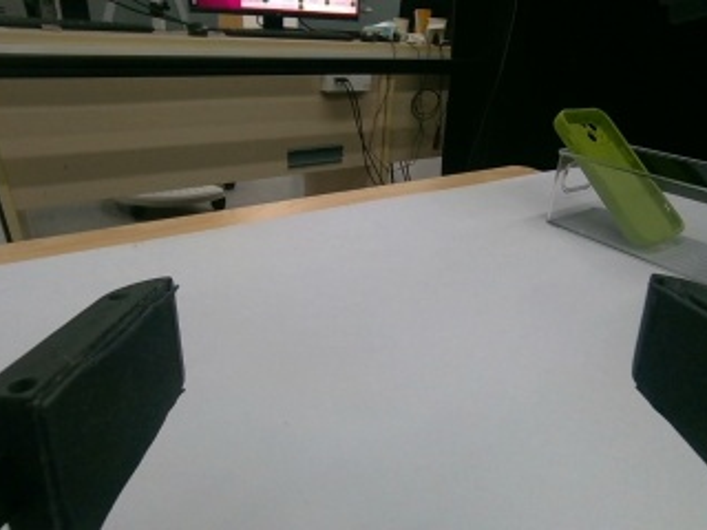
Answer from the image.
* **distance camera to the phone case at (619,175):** 40.5 centimetres
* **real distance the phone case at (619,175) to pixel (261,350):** 33.4 centimetres
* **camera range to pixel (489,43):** 129.3 centimetres
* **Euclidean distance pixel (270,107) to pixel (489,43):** 66.1 centimetres
